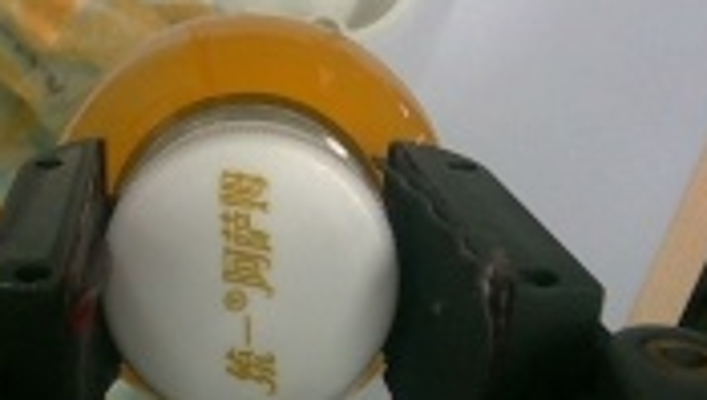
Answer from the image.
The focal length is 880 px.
In camera coordinates, the small bottle @ x=248, y=256 has a depth of 9.2 cm.
Seen from the camera, pixel x=430, y=252 lies at a depth of 9.3 cm.
Looking through the camera, pixel x=111, y=34 is about 24.2 cm away.
